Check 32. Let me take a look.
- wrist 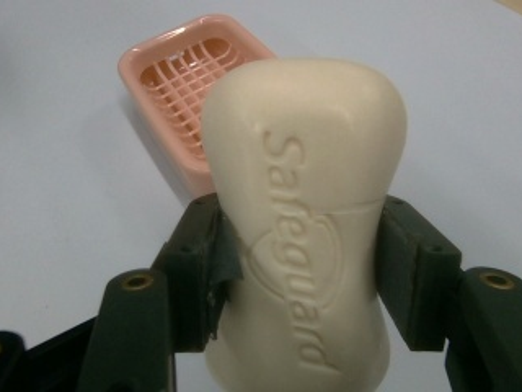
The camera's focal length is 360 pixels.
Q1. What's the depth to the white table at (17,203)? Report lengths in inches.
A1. Approximately 8.5 inches

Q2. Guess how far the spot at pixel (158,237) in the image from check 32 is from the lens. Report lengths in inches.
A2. Approximately 7.8 inches

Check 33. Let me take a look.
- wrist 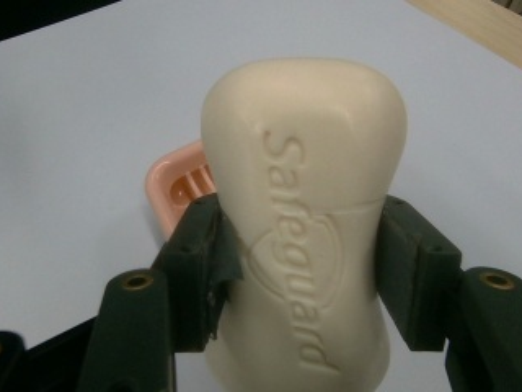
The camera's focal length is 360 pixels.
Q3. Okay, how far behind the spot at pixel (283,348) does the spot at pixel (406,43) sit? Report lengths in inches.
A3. Approximately 8.1 inches

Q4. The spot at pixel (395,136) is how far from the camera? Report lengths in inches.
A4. Approximately 3.1 inches

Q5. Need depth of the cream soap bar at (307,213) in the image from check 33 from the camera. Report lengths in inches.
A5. Approximately 3.1 inches

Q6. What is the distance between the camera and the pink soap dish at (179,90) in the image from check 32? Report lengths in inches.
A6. Approximately 9.2 inches

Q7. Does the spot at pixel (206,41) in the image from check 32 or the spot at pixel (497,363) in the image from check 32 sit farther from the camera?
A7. The spot at pixel (206,41) in the image from check 32

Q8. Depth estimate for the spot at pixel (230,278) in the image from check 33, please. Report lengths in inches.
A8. Approximately 3.2 inches

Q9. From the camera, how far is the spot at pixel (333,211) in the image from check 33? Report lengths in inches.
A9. Approximately 3.1 inches

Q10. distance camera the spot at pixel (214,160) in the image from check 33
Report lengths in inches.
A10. Approximately 3.4 inches

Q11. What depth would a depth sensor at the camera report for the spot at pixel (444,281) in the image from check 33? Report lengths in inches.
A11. Approximately 2.8 inches

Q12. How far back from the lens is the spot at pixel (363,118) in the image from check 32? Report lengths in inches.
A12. Approximately 2.9 inches

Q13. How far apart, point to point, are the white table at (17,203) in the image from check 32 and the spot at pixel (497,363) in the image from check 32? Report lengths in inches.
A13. Approximately 9.7 inches

